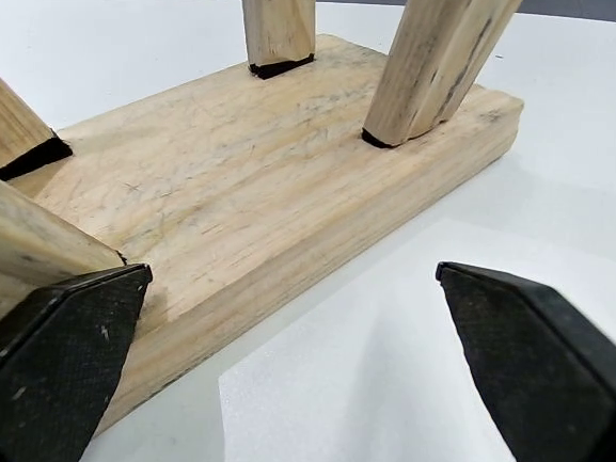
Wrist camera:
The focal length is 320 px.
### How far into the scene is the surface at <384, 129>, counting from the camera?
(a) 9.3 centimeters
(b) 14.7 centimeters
b

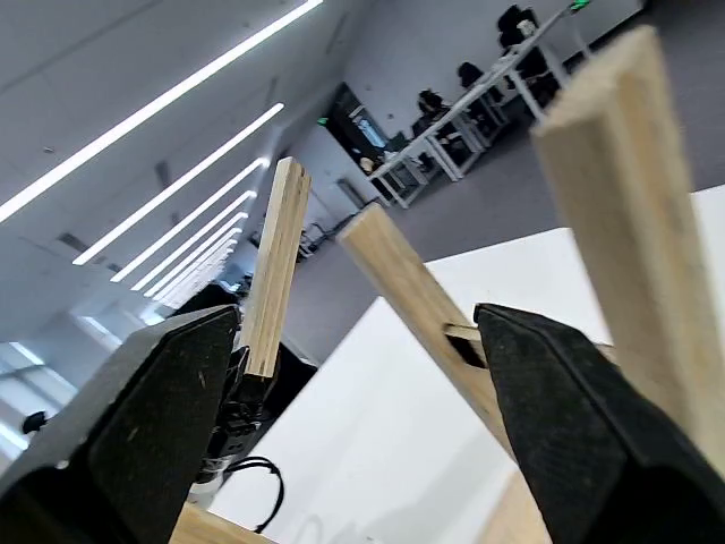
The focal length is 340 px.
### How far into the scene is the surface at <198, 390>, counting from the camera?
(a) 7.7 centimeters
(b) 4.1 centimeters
a

